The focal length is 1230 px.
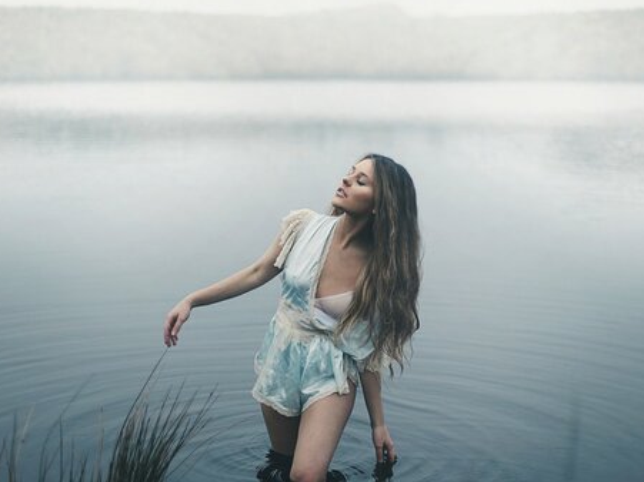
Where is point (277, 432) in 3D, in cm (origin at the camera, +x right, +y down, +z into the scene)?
(-16, 70, 448)

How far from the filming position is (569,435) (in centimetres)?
521

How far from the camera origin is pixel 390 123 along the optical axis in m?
33.4

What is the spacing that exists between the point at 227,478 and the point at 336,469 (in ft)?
1.35

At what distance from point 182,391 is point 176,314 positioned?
73.9 inches

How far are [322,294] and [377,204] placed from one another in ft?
1.28

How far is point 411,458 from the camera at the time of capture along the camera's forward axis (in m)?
4.80

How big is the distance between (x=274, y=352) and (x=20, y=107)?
4035 centimetres

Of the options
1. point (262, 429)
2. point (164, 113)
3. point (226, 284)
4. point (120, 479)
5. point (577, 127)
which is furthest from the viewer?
point (164, 113)

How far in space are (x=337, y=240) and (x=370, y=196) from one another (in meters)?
0.27

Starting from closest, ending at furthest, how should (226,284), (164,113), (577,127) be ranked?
(226,284), (577,127), (164,113)

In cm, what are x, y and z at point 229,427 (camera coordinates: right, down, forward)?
(-39, 78, 519)

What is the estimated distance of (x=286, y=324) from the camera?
4253 millimetres

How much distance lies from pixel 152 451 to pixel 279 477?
100cm

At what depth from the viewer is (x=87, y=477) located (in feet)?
15.0

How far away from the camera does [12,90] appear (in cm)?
6566

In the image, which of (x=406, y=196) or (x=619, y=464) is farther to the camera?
(x=619, y=464)

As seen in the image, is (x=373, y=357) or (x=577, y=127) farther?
(x=577, y=127)

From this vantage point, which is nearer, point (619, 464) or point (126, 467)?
point (126, 467)

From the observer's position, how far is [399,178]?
13.1ft

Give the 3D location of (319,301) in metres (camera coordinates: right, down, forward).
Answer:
(-0.01, 0.21, 4.17)

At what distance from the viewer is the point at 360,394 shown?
585 cm

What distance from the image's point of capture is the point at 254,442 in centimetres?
495
